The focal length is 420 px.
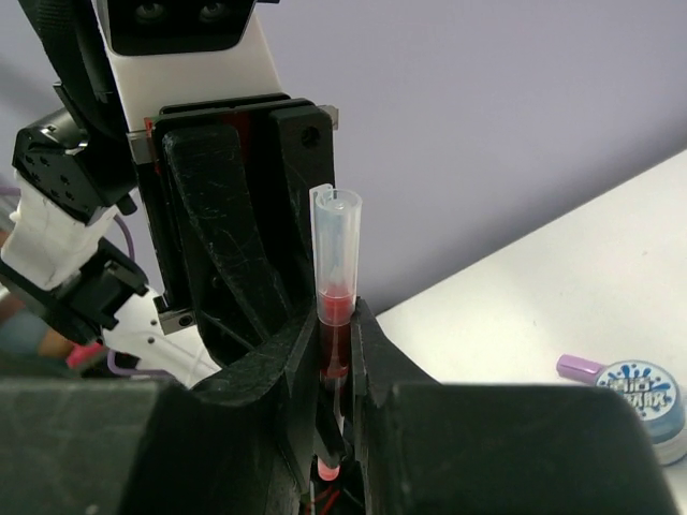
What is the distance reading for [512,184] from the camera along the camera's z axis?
712 millimetres

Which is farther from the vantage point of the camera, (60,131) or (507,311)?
(507,311)

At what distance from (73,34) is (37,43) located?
0.486m

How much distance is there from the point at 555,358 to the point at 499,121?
0.372 m

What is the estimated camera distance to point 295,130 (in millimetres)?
148

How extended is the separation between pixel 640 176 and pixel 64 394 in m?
0.767

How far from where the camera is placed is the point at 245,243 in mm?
143

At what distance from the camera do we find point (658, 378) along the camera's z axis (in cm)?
34.7

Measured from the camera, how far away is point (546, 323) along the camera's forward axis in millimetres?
527

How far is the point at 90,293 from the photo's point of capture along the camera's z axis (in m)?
0.426

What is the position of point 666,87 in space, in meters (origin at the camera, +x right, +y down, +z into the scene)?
(0.503, -0.268, 0.669)

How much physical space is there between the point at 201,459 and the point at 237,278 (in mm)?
101

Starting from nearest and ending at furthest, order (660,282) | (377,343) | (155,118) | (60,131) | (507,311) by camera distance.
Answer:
(377,343) → (155,118) → (60,131) → (660,282) → (507,311)

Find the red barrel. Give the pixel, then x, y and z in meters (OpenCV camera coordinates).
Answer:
(335, 306), at (-0.005, 0.015, 0.120)

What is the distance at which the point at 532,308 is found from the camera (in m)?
0.557

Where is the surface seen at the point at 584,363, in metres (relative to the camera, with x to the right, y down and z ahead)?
(0.251, 0.118, 0.453)

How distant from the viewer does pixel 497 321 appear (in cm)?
57.2

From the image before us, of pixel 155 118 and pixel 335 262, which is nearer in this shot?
pixel 335 262
